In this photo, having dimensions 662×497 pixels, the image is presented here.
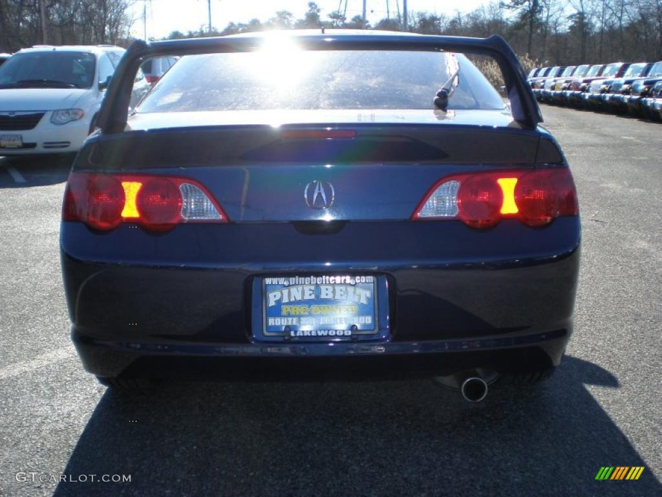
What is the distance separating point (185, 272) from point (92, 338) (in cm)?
45

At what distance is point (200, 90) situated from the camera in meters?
3.47

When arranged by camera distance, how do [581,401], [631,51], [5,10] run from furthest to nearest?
[631,51]
[5,10]
[581,401]

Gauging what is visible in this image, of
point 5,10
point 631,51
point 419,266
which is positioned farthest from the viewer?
point 631,51

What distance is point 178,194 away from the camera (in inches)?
103

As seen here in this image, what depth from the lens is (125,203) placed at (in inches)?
105

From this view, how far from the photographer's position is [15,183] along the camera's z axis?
9.65m

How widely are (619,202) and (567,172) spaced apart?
5.99 metres

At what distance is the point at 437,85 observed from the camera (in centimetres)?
349

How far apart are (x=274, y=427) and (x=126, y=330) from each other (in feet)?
2.36

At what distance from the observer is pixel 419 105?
3.16m

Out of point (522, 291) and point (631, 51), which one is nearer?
point (522, 291)

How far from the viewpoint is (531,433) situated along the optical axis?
118 inches

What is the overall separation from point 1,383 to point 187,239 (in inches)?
57.0

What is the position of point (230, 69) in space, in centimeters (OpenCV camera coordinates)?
(-45, -81, 367)

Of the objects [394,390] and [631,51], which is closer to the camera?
[394,390]

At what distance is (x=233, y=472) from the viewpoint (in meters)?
2.71

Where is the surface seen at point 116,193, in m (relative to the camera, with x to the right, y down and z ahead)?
(-0.70, -0.18, 2.67)

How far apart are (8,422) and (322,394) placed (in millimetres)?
1228

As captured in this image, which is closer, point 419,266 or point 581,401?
point 419,266

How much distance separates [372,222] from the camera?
101 inches

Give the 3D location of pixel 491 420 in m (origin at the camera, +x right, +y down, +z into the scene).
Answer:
(0.62, 0.66, 3.11)

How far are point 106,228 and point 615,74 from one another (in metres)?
29.2
